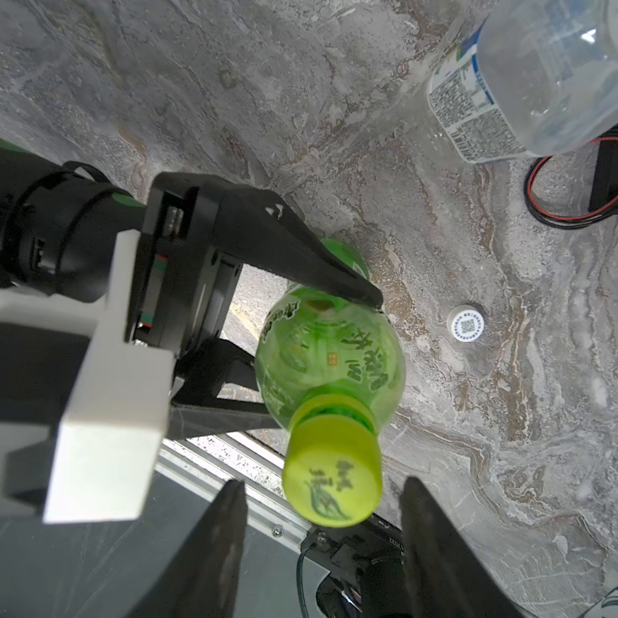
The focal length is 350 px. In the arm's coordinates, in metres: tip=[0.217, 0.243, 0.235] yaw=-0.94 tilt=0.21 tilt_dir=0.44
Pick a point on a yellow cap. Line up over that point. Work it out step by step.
Yellow cap: pixel (331, 473)
Spot straight below the gripper: (327, 493)
Gap right in the image ~ 0.002 m
Gap up in the image ~ 0.006 m
Image right, in the arm's axes = (cos(yaw), sin(yaw)) = (cos(-0.94), sin(-0.94)) = (0.590, -0.808)
Image up, in the arm's axes = (-sin(yaw), cos(yaw)) = (0.808, 0.590)
Move = gap right * image right + gap up * image up = 0.002 * (0.590, -0.808) + 0.006 * (0.808, 0.590) = (0.006, 0.002) m
Goal = tip + move = (0.217, 0.243) + (0.006, 0.002) = (0.223, 0.245) m
Length of the move = sqrt(0.006**2 + 0.002**2) = 0.006 m
Already lined up (within 0.02 m)? 0.006 < 0.02, so yes
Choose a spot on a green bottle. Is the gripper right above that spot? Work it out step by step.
Green bottle: pixel (328, 357)
Spot straight below the gripper: (327, 493)
Gap right in the image ~ 0.002 m
Gap up in the image ~ 0.023 m
Image right, in the arm's axes = (cos(yaw), sin(yaw)) = (cos(-0.94), sin(-0.94)) = (0.590, -0.808)
Image up, in the arm's axes = (-sin(yaw), cos(yaw)) = (0.808, 0.590)
Move = gap right * image right + gap up * image up = 0.002 * (0.590, -0.808) + 0.023 * (0.808, 0.590) = (0.020, 0.012) m
Goal = tip + move = (0.217, 0.243) + (0.020, 0.012) = (0.237, 0.255) m
Length of the move = sqrt(0.020**2 + 0.012**2) = 0.023 m
Lined up (within 0.02 m)? 0.023 >= 0.02, so no
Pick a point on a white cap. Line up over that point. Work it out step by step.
White cap: pixel (465, 323)
Spot straight below the gripper: (327, 493)
Gap right in the image ~ 0.134 m
Gap up in the image ~ -0.021 m, ignoring height (the point only appears above the landing spot because of the viewpoint)
Image right, in the arm's axes = (cos(yaw), sin(yaw)) = (cos(-0.94), sin(-0.94)) = (0.590, -0.808)
Image up, in the arm's axes = (-sin(yaw), cos(yaw)) = (0.808, 0.590)
Move = gap right * image right + gap up * image up = 0.134 * (0.590, -0.808) + (-0.021) * (0.808, 0.590) = (0.062, -0.121) m
Goal = tip + move = (0.217, 0.243) + (0.062, -0.121) = (0.279, 0.122) m
Length of the move = sqrt(0.062**2 + (-0.121)**2) = 0.136 m
Already lined up (within 0.02 m)? 0.136 >= 0.02, so no
